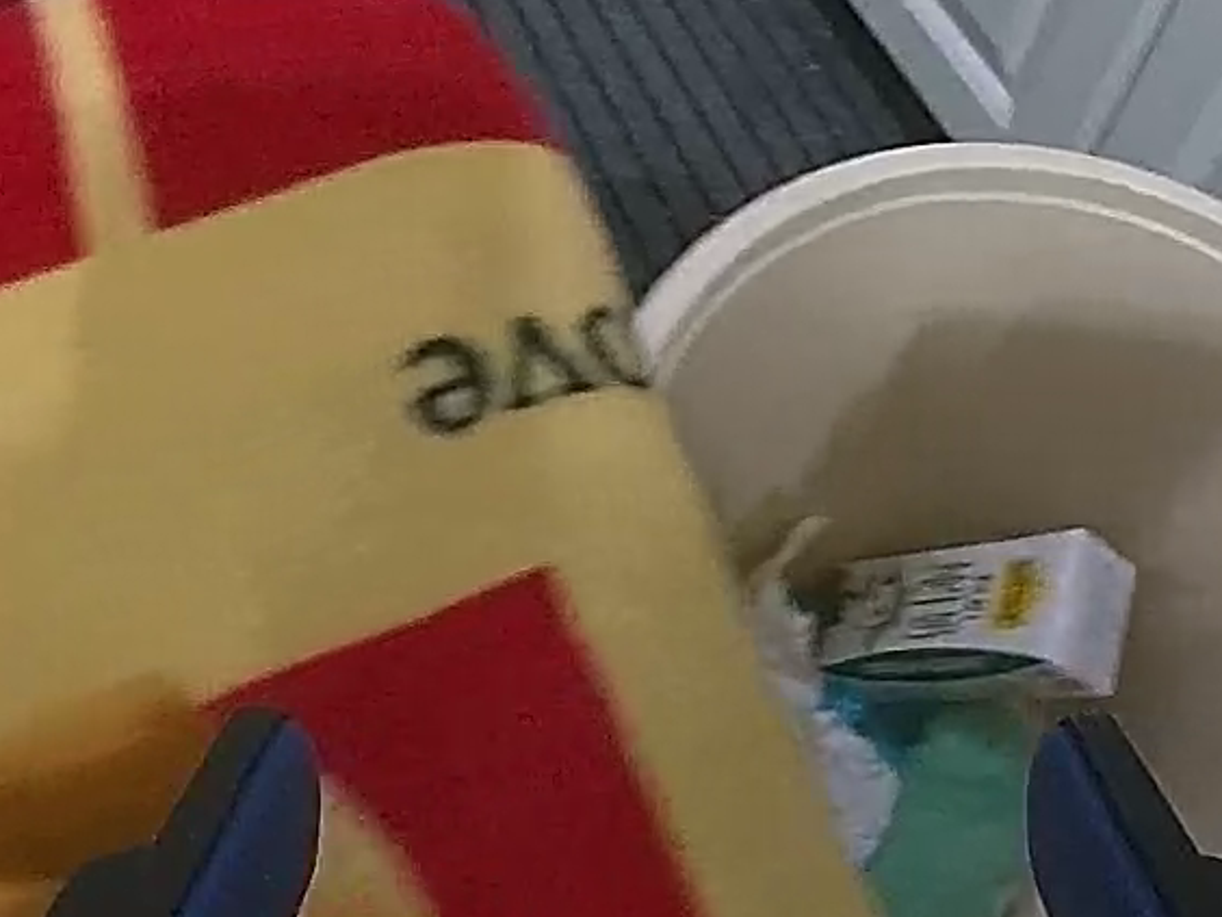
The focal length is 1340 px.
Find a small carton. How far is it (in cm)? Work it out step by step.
Location: (1032, 608)
Edges: (973, 688), (982, 543)
Size in the image = sqrt((982 - 973)**2 + (688 - 543)**2) = 145 px
Actual size ~ 5.1 cm
Depth = focal length * actual size / size in the image = 1340 * 5.1 / 145 = 47.1 cm
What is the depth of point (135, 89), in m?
0.238
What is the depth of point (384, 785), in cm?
17.6
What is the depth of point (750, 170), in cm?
95.4
